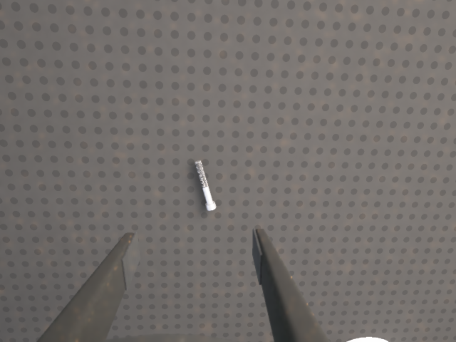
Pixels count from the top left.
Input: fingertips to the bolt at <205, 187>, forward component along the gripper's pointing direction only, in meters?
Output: 0.08 m more.
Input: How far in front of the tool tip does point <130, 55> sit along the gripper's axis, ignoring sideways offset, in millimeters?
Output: Roughly 87 mm ahead of the tips.
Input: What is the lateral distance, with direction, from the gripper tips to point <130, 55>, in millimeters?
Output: It comes to 45 mm left.
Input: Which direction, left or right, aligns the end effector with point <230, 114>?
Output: Point <230, 114>? right.
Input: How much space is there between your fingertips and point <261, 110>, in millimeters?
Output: Close to 114 mm.
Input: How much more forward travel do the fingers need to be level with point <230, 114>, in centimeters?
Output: 9 cm or so.
